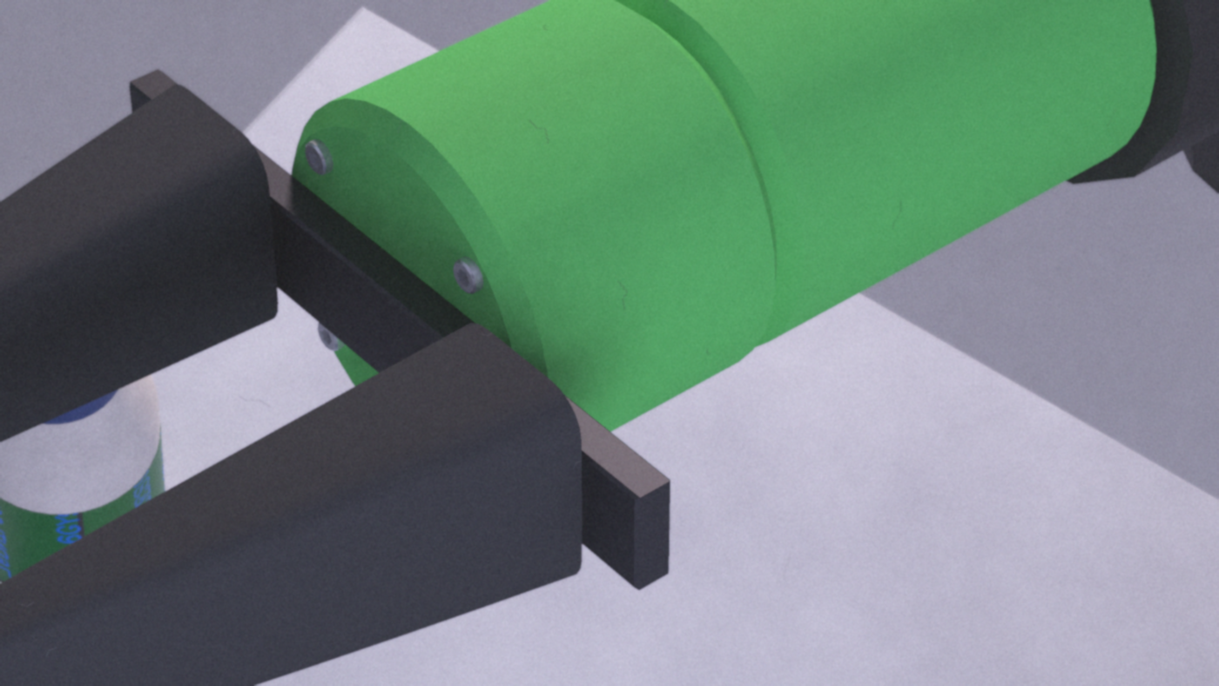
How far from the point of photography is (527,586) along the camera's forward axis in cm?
44.8

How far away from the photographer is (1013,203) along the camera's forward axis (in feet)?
1.691

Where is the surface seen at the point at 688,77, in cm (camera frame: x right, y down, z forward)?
(1.1, -3.7, 47.0)

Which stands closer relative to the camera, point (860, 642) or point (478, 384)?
point (478, 384)

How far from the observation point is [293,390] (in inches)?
33.15

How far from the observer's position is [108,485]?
2.454 feet

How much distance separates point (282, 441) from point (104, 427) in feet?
1.038

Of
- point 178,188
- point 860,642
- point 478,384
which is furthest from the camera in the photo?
point 860,642

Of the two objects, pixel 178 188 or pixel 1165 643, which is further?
pixel 1165 643

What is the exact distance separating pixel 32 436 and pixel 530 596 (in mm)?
138

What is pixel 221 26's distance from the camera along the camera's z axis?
2.077 m

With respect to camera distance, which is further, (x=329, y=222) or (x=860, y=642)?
(x=860, y=642)

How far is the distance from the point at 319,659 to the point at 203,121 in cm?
8.6

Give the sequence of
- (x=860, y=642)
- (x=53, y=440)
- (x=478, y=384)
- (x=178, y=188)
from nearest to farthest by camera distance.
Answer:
(x=478, y=384) → (x=178, y=188) → (x=53, y=440) → (x=860, y=642)

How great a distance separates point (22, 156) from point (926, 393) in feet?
4.065

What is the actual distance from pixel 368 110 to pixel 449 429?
0.055 m

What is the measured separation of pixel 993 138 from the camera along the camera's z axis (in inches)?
19.57

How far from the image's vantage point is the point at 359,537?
42.7cm

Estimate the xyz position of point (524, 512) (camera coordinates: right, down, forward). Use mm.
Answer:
(-11, 22, 439)

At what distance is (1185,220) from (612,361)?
162.4 centimetres

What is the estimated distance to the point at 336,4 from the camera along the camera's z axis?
2093 millimetres

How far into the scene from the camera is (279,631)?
43.0 cm

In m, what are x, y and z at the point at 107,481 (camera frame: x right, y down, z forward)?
(-0.110, 0.030, 0.747)
